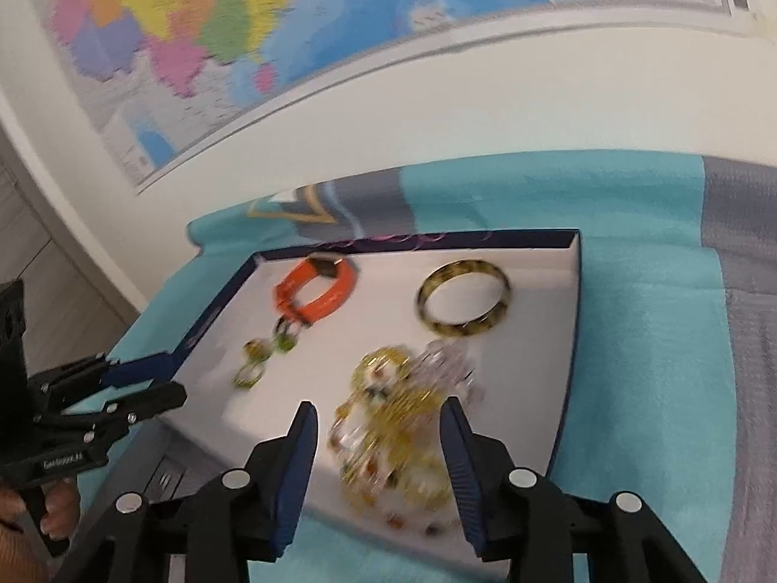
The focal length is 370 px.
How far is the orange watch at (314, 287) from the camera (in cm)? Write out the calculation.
Real size ≈ 6.6 cm
Edge pixels: (282, 317), (347, 259)
Apparent size = sqrt((347 - 282)^2 + (317 - 259)^2) = 87 px
Depth = focal length * real size / apparent size = 370 * 6.6 / 87 = 28.1 cm
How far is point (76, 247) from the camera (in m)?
1.026
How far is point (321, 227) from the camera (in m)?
0.400
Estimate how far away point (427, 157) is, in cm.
29.8
